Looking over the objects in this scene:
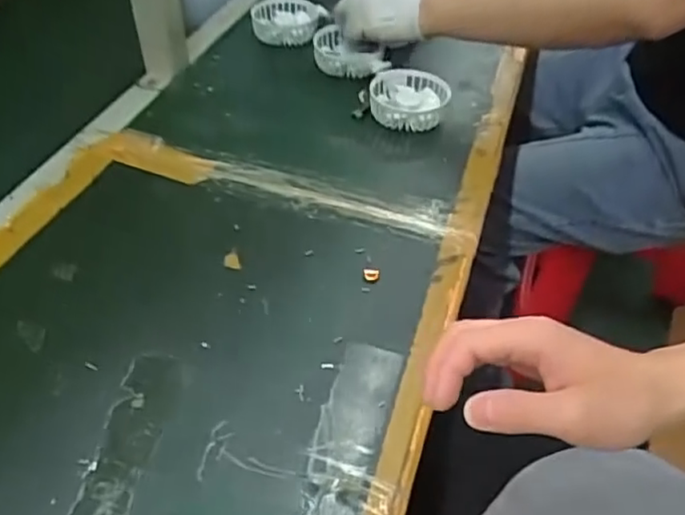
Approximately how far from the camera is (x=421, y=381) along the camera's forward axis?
1.541 ft

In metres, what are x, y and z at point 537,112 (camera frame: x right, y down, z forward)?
(0.346, -0.256, 1.120)

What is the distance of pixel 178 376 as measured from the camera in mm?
466

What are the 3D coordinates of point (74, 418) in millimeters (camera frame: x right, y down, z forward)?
(-187, 112, 441)

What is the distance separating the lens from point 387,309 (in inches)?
20.88

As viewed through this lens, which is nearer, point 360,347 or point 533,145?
point 360,347

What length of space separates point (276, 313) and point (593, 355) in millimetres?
253

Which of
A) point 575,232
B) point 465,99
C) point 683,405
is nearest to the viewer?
point 683,405

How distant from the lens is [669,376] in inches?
13.85

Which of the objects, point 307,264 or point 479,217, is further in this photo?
point 479,217

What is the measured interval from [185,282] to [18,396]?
152mm

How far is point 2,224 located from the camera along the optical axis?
0.579m

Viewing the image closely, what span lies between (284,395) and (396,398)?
8.2 centimetres

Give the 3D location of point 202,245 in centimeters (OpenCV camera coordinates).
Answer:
(-12.6, -1.1, 56.7)

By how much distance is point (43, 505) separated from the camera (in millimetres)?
396

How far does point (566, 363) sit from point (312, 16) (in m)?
0.645

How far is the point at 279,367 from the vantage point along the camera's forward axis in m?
0.476

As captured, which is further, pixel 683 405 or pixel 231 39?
pixel 231 39

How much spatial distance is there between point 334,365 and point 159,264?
18.8 centimetres

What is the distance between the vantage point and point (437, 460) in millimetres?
548

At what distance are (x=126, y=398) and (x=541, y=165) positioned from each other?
711 millimetres

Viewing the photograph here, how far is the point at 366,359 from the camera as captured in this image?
49.2 centimetres

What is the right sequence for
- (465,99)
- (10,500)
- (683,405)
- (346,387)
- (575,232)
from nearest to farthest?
(683,405) < (10,500) < (346,387) < (465,99) < (575,232)
